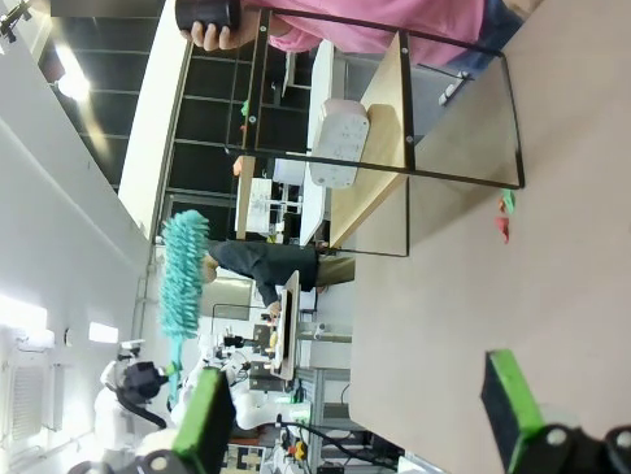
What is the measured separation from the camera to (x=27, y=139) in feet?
7.796

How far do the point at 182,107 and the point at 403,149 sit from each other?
17.044 feet

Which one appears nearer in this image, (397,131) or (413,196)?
(397,131)

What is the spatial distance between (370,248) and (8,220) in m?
2.256

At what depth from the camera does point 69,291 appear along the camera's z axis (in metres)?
3.356

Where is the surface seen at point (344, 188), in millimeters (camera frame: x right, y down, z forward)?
(44, -71, 700)

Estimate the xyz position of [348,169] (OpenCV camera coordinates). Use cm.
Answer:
(4.7, -9.5, 66.4)

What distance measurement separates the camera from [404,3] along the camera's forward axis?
0.586 m

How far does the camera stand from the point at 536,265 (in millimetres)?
482

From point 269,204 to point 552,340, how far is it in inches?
163.92

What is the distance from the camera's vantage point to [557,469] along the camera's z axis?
78 millimetres

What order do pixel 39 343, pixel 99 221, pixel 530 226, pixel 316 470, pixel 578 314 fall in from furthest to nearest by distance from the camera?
pixel 99 221 > pixel 39 343 > pixel 316 470 > pixel 530 226 > pixel 578 314

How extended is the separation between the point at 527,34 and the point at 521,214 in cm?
22.8

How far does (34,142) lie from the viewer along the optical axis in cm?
247.1

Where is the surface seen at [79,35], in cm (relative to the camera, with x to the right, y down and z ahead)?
(-308.8, -267.9, 534.0)

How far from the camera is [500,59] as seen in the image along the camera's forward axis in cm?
58.0

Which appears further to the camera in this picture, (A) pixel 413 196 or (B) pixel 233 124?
(B) pixel 233 124

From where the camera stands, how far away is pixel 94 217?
12.282 ft

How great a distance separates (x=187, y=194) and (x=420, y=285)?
182.25 inches

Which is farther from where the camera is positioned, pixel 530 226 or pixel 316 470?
pixel 316 470

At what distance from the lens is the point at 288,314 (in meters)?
2.336

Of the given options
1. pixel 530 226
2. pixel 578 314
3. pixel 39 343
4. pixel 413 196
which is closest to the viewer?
pixel 578 314

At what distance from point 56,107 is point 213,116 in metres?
2.643
